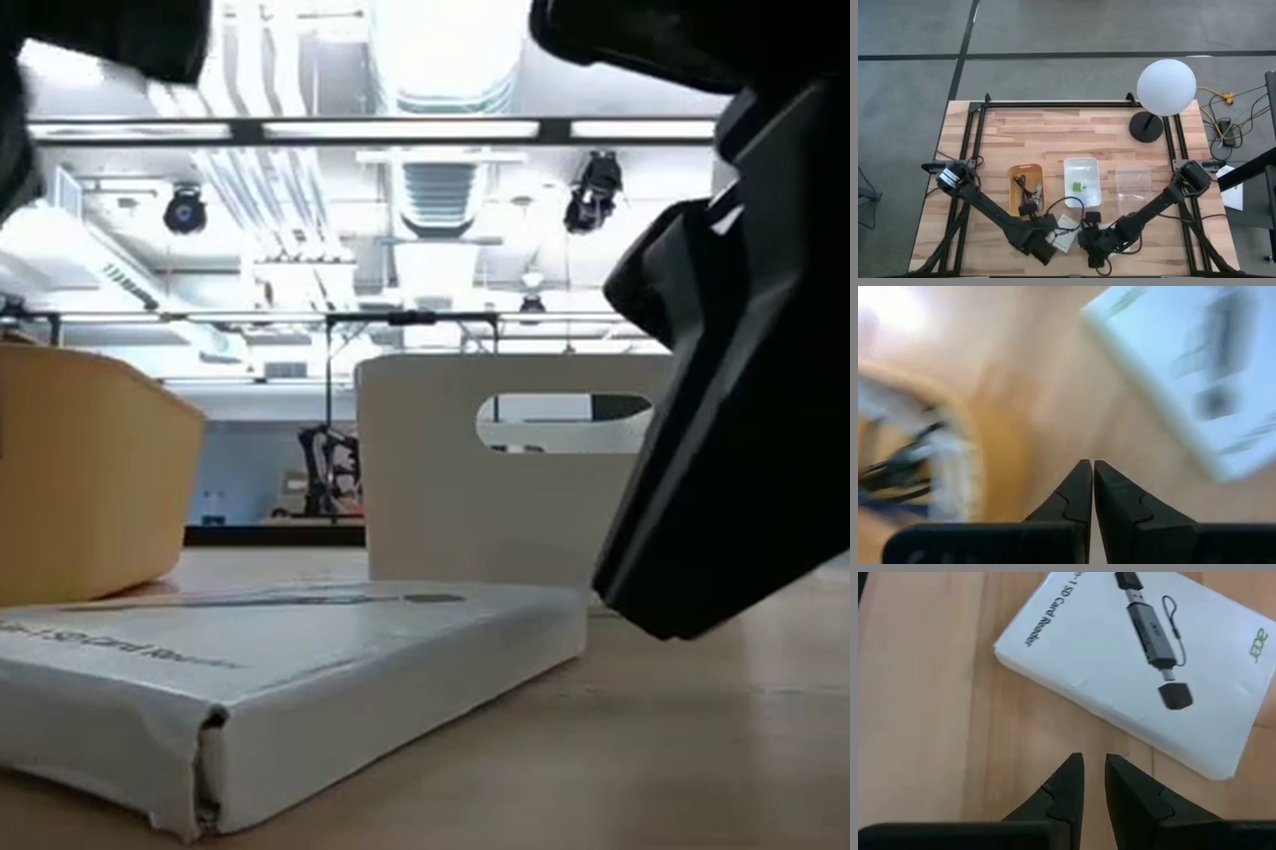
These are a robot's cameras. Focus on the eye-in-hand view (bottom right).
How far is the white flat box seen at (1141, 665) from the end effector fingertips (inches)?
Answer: 1.9 in.
